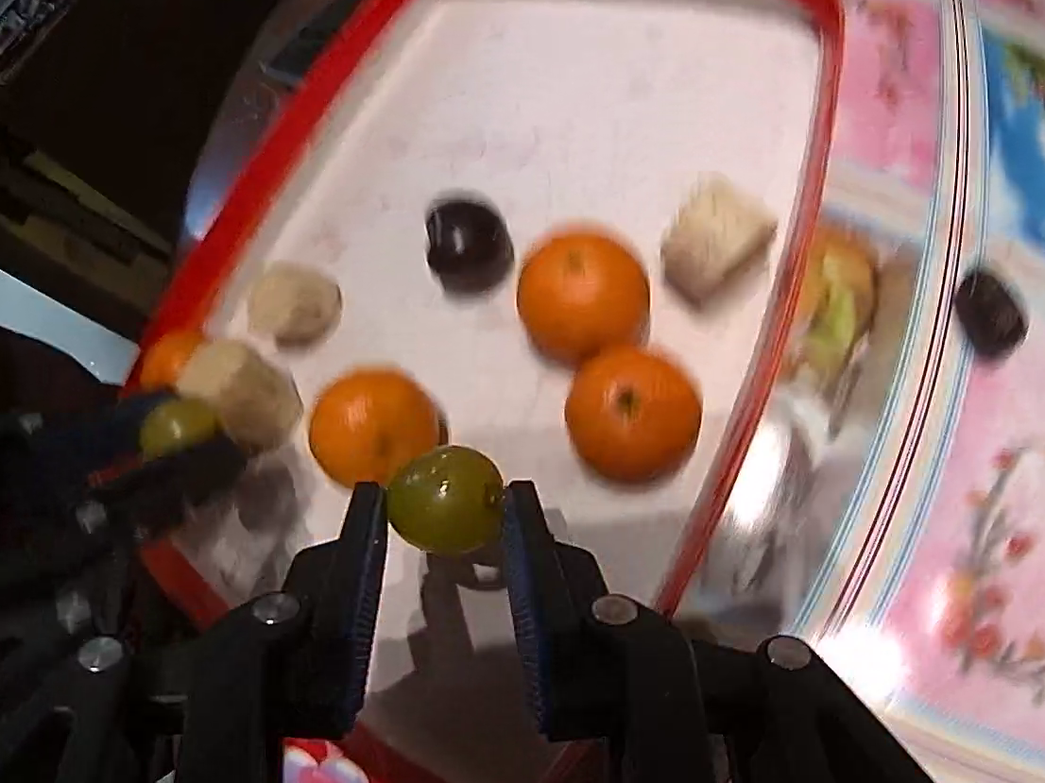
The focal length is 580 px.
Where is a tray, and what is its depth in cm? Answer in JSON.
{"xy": [569, 84], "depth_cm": 20.7}
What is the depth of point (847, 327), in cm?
13.6
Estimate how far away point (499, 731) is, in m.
0.132
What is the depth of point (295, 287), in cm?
19.3
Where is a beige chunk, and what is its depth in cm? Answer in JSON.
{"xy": [254, 400], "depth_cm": 17.7}
